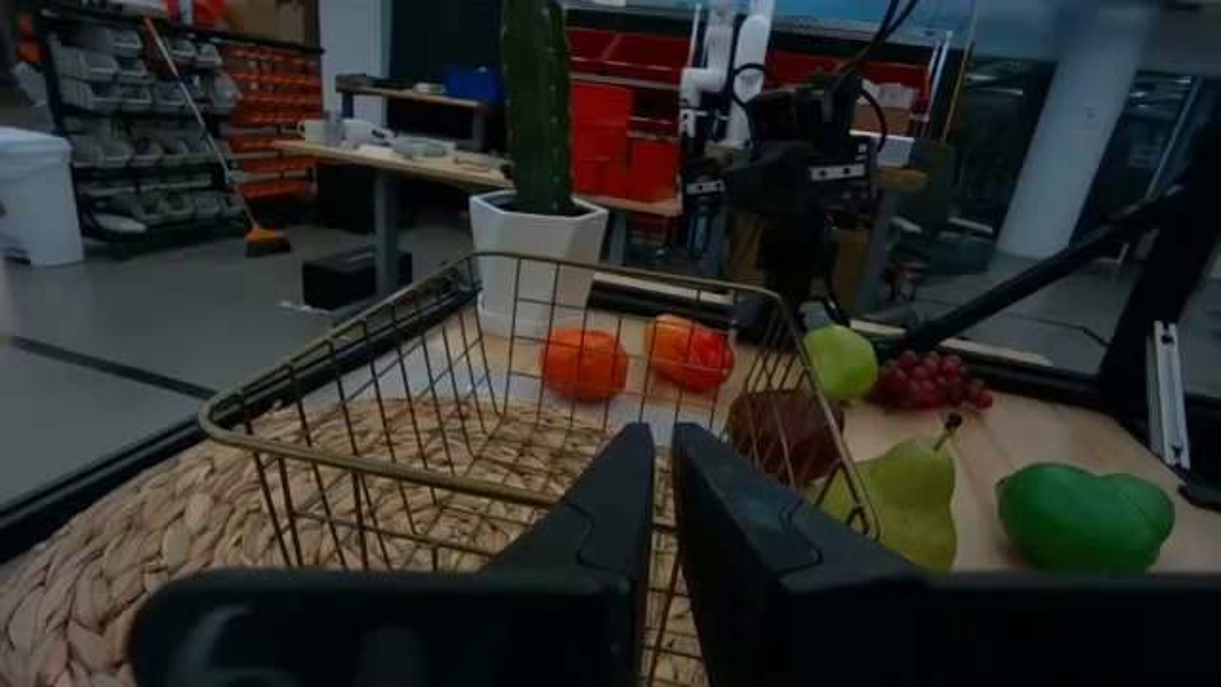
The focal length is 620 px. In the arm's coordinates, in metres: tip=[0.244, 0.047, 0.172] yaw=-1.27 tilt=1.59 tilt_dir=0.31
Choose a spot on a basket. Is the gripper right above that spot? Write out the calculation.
Basket: pixel (434, 449)
Going straight down, the gripper lands: below the picture
Gap right in the picture ≈ -0.117 m
Gap up in the picture ≈ 0.281 m
Picture right, in the arm's axes = (cos(yaw), sin(yaw)) = (cos(-1.27), sin(-1.27)) = (0.296, -0.955)
Picture up, in the arm's axes = (-sin(yaw), cos(yaw)) = (0.955, 0.296)
Move = gap right * picture right + gap up * picture up = -0.117 * (0.296, -0.955) + 0.281 * (0.955, 0.296) = (0.234, 0.195) m
New position = tip + move = (0.244, 0.047) + (0.234, 0.195) = (0.478, 0.242) m
Length of the move = sqrt(0.234^2 + 0.195^2) = 0.305 m
Lined up (within 0.02 m)? 0.305 >= 0.02, so no
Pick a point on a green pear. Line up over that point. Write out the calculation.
Green pear: pixel (909, 474)
Going straight down, the gripper lands: below the picture
Gap right in the picture ≈ 0.166 m
Gap up in the picture ≈ 0.204 m
Picture right, in the arm's axes = (cos(yaw), sin(yaw)) = (cos(-1.27), sin(-1.27)) = (0.296, -0.955)
Picture up, in the arm's axes = (-sin(yaw), cos(yaw)) = (0.955, 0.296)
Move = gap right * picture right + gap up * picture up = 0.166 * (0.296, -0.955) + 0.204 * (0.955, 0.296) = (0.244, -0.098) m
New position = tip + move = (0.244, 0.047) + (0.244, -0.098) = (0.488, -0.051) m
Length of the move = sqrt(0.244^2 + (-0.098)^2) = 0.263 m
Lined up to begin with (within 0.02 m)? 0.263 >= 0.02, so no
